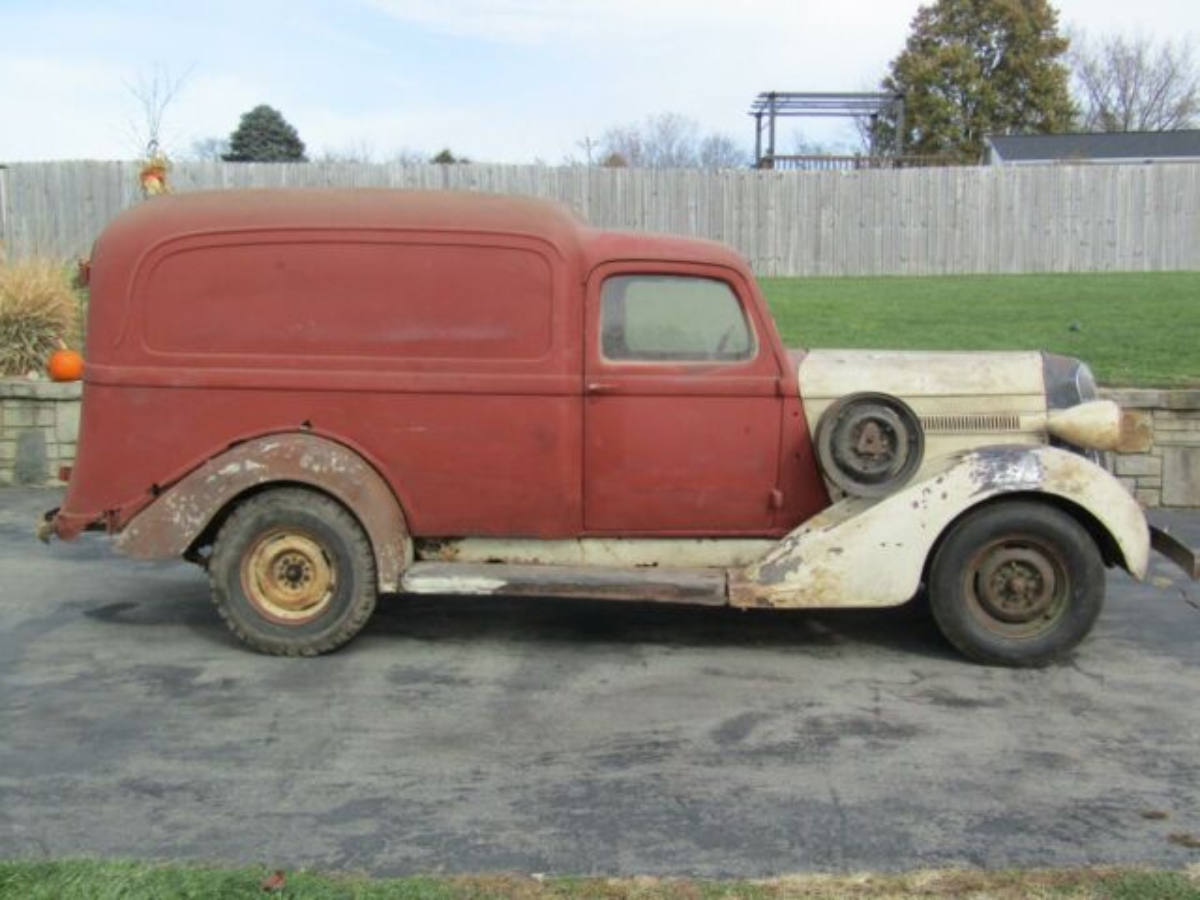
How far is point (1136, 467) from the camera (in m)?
8.719
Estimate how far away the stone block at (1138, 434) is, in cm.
561.3
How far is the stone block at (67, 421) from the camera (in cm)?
962.1
